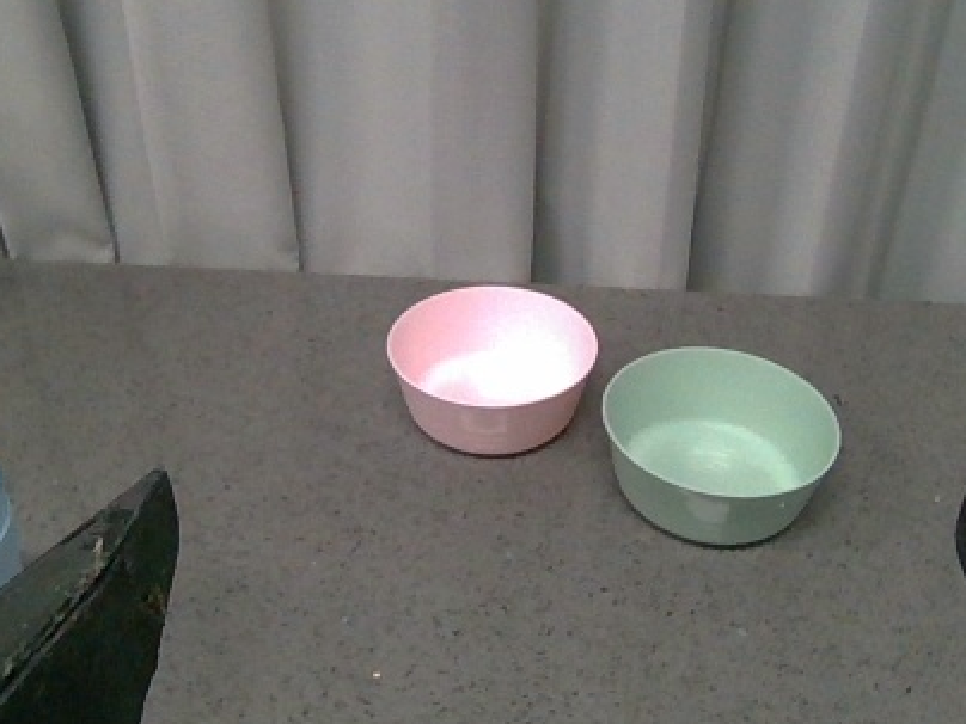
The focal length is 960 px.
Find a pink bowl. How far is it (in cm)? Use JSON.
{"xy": [493, 362], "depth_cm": 60.1}
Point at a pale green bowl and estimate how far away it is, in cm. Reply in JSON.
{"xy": [725, 440], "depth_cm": 53.5}
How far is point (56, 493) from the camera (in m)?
0.511
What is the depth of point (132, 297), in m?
0.685
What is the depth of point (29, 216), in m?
0.704
